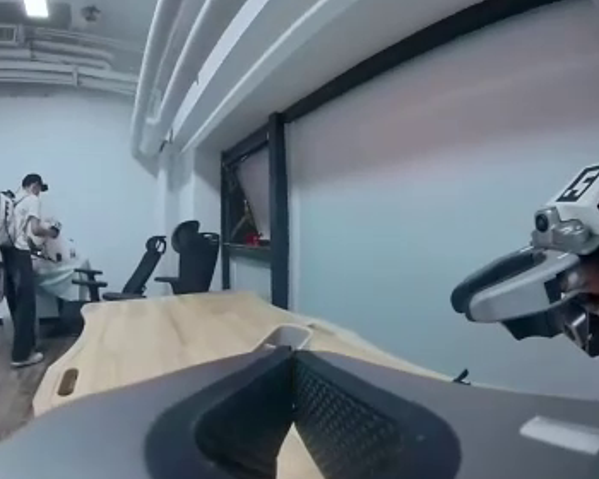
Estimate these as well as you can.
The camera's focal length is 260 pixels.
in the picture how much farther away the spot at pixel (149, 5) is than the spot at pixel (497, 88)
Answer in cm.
122.0 centimeters
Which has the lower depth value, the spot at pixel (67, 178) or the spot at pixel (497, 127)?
the spot at pixel (497, 127)
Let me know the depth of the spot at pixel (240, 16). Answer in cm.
104.2 centimeters
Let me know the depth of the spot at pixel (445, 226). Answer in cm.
89.6 centimeters
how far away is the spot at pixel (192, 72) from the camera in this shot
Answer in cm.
142.4 centimeters
